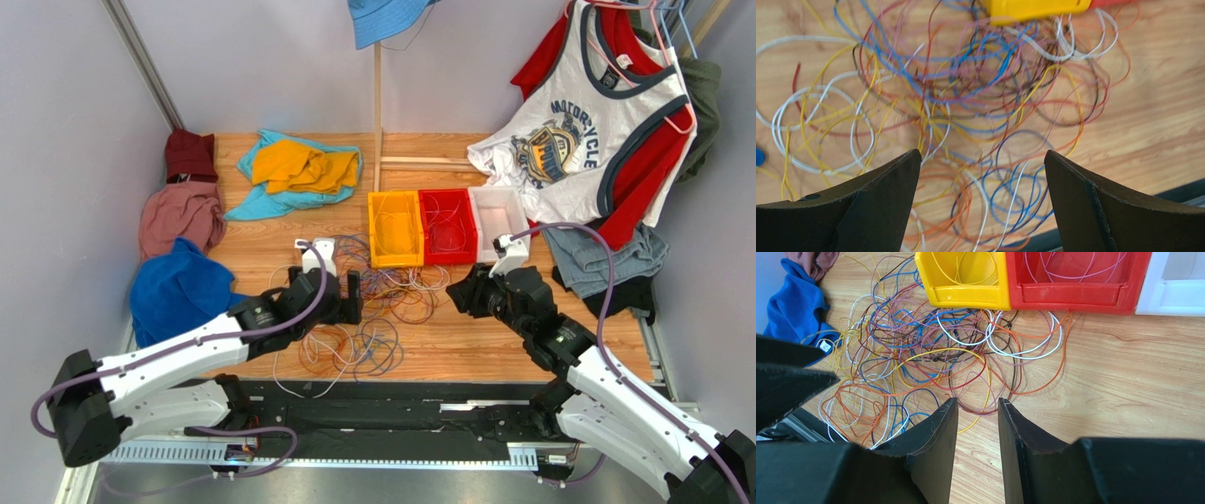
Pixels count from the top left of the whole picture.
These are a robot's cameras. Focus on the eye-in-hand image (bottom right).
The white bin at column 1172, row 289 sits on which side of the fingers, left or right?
right

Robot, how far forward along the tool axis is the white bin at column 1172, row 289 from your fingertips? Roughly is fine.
9 centimetres

